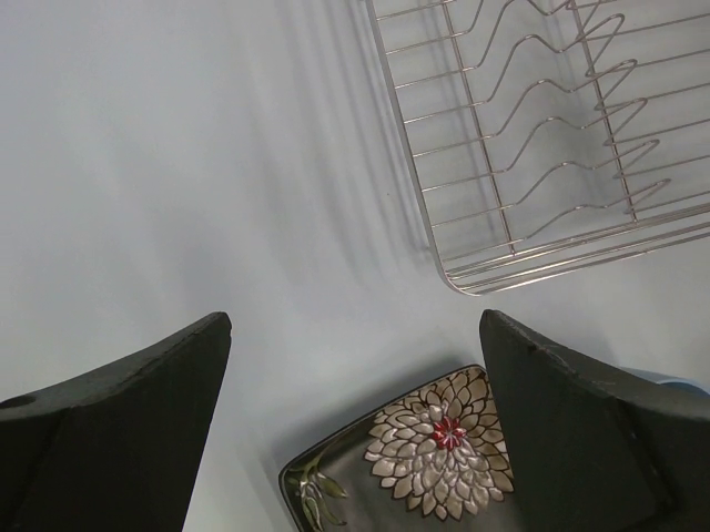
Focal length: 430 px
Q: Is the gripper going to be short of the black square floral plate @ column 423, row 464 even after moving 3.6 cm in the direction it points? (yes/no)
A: no
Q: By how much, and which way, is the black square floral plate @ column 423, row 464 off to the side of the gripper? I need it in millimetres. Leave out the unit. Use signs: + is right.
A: +56
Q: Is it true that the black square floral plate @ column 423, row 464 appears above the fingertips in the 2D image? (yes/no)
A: no
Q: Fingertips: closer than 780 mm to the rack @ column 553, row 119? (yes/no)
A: yes
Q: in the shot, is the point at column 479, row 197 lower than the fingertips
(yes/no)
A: no
